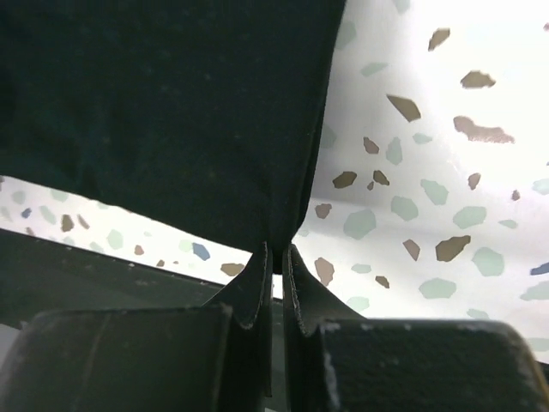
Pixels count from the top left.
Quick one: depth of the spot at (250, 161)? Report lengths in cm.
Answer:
19.6 centimeters.
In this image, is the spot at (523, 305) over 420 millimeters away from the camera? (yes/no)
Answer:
No.
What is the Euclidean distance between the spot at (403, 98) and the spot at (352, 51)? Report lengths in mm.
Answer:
33 millimeters.
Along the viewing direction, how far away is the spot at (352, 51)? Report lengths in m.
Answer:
0.158 meters.
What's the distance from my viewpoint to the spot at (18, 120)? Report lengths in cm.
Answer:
23.9 centimeters.
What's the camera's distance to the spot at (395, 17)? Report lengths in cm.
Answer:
14.7 centimeters.
